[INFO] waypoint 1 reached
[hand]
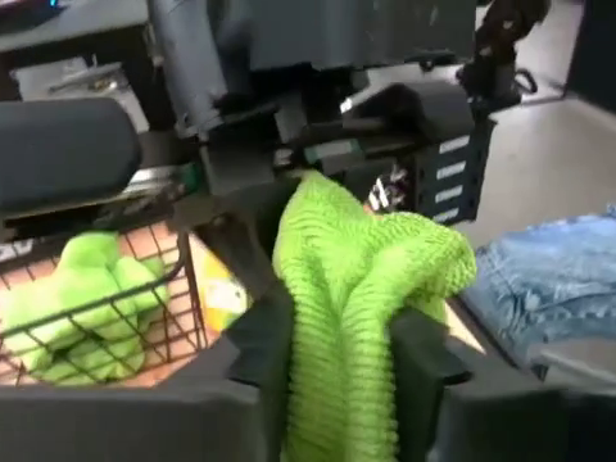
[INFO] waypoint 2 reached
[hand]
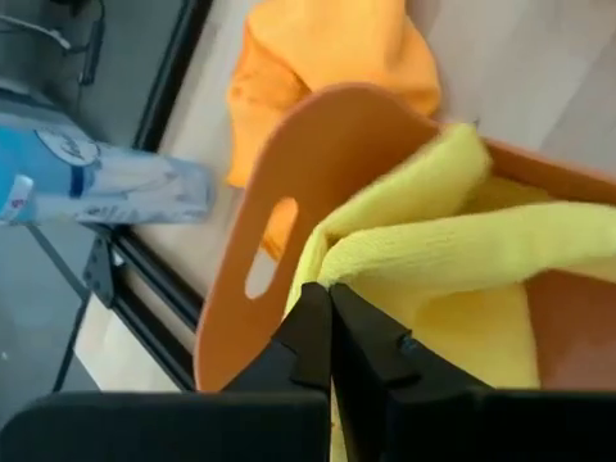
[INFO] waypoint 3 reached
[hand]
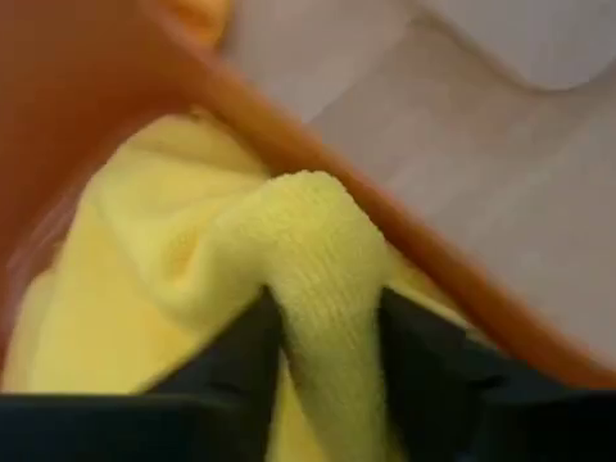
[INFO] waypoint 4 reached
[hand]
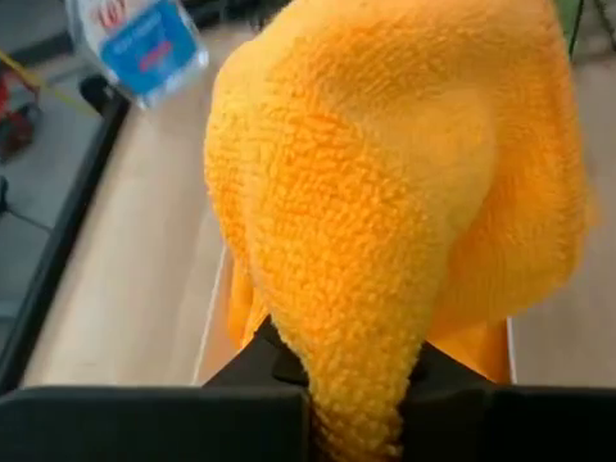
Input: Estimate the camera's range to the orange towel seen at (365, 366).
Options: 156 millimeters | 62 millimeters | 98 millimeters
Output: 62 millimeters
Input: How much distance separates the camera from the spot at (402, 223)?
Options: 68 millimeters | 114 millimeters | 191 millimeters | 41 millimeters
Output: 68 millimeters
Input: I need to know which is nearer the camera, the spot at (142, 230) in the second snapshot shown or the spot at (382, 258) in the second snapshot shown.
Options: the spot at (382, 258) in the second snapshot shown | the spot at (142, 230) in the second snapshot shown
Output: the spot at (382, 258) in the second snapshot shown
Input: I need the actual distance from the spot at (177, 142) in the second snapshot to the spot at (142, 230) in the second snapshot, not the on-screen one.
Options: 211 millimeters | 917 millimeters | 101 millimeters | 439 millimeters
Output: 101 millimeters
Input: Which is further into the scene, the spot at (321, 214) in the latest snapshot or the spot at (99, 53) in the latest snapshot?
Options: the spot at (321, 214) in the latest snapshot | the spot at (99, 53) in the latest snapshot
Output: the spot at (99, 53) in the latest snapshot
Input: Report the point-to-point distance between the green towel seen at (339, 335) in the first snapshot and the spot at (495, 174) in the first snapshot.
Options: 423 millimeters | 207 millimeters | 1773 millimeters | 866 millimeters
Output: 1773 millimeters
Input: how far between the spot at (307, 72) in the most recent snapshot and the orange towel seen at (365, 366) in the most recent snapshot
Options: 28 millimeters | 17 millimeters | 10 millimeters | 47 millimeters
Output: 47 millimeters
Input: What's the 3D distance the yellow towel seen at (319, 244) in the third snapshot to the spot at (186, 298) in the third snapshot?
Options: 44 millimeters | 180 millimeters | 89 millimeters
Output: 44 millimeters
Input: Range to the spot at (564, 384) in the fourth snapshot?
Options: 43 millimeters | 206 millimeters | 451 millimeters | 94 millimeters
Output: 206 millimeters
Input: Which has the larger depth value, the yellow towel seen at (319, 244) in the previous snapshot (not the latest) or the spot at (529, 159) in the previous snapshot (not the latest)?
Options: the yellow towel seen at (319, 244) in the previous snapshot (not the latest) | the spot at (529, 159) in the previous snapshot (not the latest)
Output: the spot at (529, 159) in the previous snapshot (not the latest)
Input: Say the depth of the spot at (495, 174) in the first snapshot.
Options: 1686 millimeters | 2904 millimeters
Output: 1686 millimeters
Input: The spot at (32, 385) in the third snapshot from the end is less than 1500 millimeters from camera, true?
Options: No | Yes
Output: No
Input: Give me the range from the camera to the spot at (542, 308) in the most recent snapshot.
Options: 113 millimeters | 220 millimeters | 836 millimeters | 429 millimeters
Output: 220 millimeters
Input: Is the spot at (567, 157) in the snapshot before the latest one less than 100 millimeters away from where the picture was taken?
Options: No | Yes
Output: No
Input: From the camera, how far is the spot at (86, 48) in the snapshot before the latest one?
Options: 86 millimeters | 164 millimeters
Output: 164 millimeters
